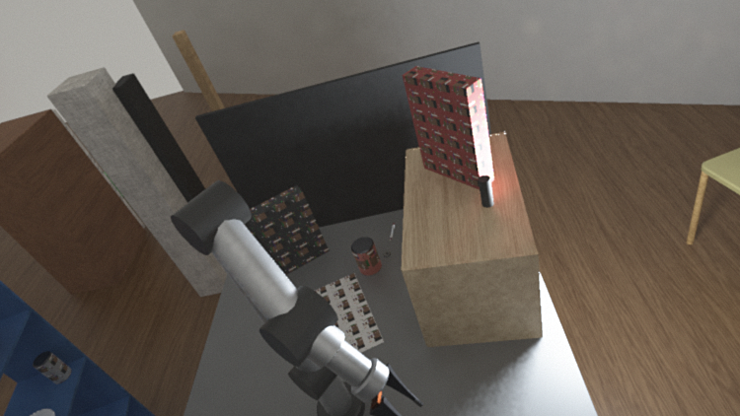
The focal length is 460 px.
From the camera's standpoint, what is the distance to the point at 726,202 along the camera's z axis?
2.312 m

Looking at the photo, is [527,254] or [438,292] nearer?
[527,254]

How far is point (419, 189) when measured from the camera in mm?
1264

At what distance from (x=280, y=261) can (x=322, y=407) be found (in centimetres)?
55.0

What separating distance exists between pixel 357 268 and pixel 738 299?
1641 mm

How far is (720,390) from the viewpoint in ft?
5.516

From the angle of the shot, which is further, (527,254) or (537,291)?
(537,291)

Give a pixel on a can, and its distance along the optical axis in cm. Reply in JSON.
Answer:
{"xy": [366, 255], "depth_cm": 143.6}

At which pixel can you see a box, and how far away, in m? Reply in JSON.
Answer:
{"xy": [450, 123], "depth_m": 1.125}

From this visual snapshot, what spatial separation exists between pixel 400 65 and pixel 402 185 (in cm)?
52.1

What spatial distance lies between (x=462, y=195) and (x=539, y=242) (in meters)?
1.428

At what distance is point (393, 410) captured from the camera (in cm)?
76.2

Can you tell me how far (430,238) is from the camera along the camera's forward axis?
111.0 cm

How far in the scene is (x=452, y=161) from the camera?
1.209 meters

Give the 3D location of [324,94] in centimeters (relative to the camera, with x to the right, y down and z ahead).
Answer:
(-16.5, -41.2, 167.4)

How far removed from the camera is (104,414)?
1.963 meters

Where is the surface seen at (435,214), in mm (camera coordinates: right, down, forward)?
(166, 16, 1170)

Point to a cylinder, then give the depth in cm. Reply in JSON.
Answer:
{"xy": [485, 191], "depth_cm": 110.6}

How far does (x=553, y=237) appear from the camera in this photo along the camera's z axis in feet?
8.026
